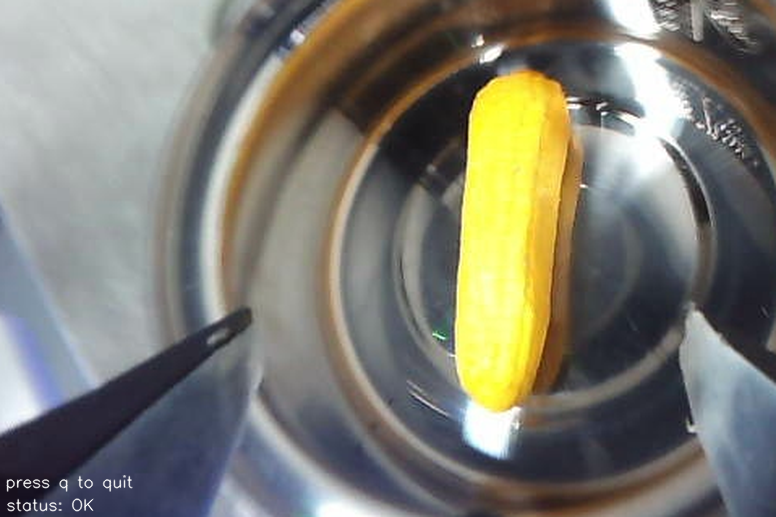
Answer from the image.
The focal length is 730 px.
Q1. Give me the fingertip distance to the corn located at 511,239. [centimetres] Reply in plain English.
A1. Around 13.2 cm, I'd say.

